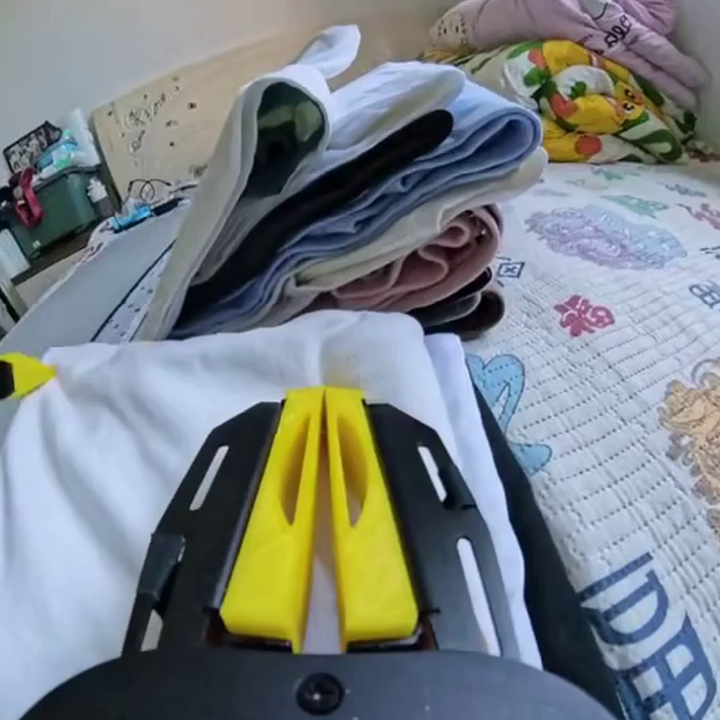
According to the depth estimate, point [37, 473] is 19.5 cm from the camera.
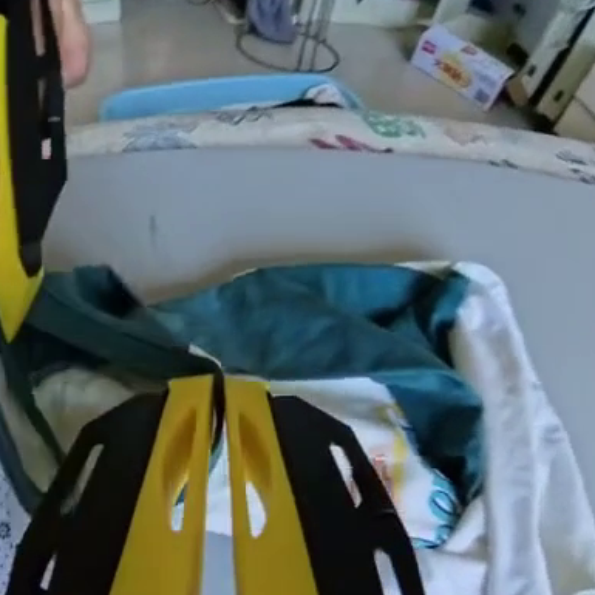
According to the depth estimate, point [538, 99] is 189.1 cm from the camera.
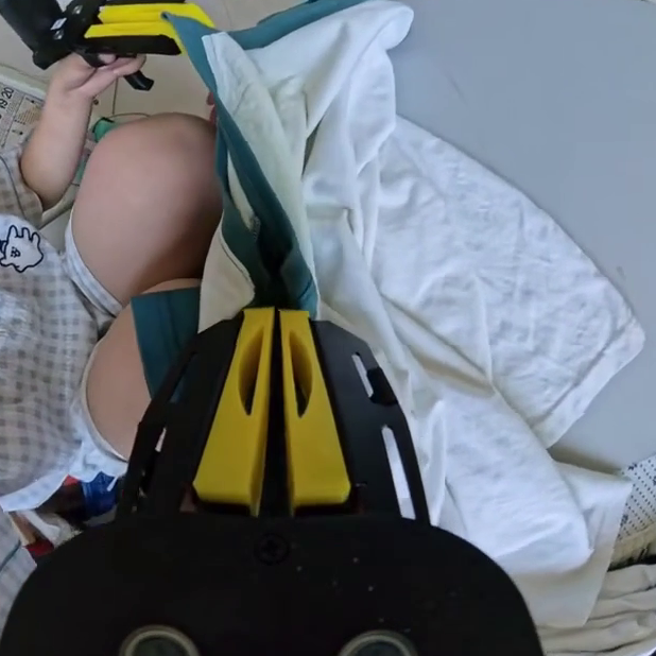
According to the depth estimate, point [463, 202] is 22.2 cm from the camera.
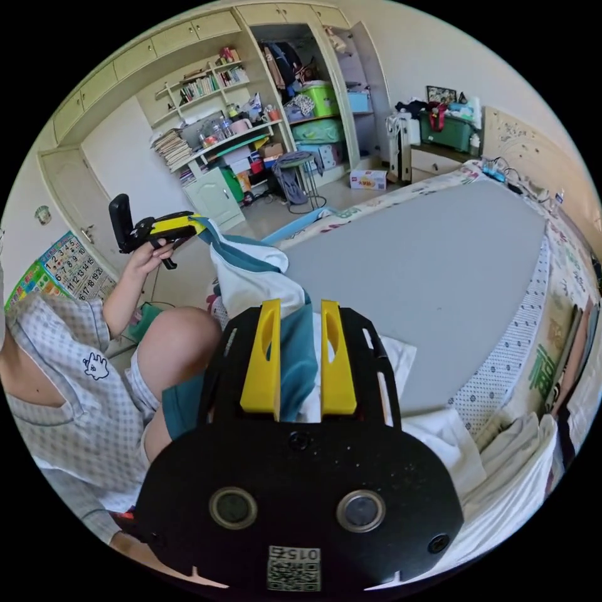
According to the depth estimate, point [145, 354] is 29.5 cm from the camera.
